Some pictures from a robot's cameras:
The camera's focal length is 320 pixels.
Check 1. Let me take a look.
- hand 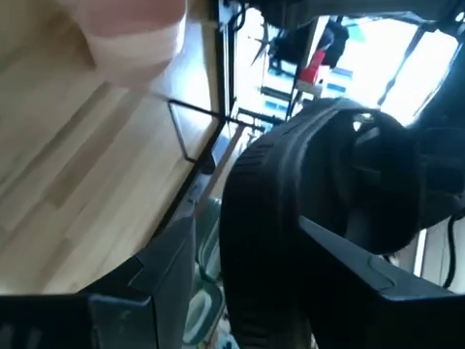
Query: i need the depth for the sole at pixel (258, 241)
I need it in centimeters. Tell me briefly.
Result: The camera is 8.9 cm from the sole at pixel (258, 241).
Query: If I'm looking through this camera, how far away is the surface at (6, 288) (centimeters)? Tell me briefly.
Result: I'd estimate 34.4 cm.
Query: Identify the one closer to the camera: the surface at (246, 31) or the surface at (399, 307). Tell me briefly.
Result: The surface at (399, 307), it seems.
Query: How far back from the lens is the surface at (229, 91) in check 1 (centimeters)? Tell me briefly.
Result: Depth: 80.7 cm.
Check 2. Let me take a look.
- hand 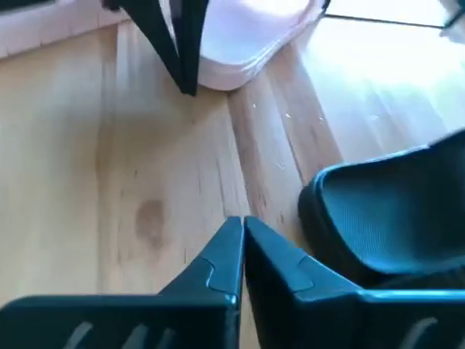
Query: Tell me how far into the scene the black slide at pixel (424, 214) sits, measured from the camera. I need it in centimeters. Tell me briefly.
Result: The black slide at pixel (424, 214) sits about 23.8 cm away.
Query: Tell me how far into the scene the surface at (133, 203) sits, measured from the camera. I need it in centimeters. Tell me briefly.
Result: It's 19.0 cm away.
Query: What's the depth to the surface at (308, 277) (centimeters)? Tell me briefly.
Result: Its depth is about 6.4 cm.
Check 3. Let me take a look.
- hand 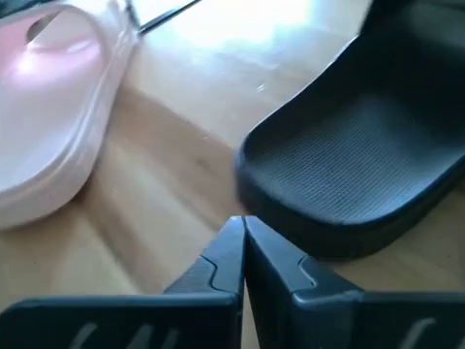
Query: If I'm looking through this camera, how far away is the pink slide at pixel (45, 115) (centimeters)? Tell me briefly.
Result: Looks like 20.3 cm.
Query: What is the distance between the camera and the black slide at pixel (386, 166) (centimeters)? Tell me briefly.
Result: Roughly 13.1 cm.
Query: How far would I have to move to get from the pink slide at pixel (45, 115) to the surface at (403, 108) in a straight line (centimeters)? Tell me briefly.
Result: I'd say 21.3 cm.
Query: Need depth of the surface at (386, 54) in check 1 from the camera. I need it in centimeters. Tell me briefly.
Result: Looks like 225.8 cm.
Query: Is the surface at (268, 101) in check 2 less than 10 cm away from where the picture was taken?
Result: nope
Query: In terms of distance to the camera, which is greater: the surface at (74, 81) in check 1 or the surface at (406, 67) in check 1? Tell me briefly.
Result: That would be the surface at (406, 67) in check 1.
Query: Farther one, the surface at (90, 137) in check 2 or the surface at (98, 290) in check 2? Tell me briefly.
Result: The more distant is the surface at (90, 137) in check 2.
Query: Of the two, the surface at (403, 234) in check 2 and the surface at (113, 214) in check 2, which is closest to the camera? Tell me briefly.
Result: Should be the surface at (113, 214) in check 2.
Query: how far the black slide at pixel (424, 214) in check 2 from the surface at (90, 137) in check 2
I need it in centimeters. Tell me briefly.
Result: About 24.5 cm.
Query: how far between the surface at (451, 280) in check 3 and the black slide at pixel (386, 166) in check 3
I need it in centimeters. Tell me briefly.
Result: Just about 5.0 cm.
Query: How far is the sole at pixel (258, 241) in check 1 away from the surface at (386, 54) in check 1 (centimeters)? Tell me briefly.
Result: Around 256.6 cm, point to point.
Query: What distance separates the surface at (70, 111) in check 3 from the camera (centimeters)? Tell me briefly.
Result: Maybe 20.1 cm.
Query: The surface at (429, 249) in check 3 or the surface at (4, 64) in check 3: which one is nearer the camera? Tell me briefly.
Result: The surface at (429, 249) in check 3, it seems.
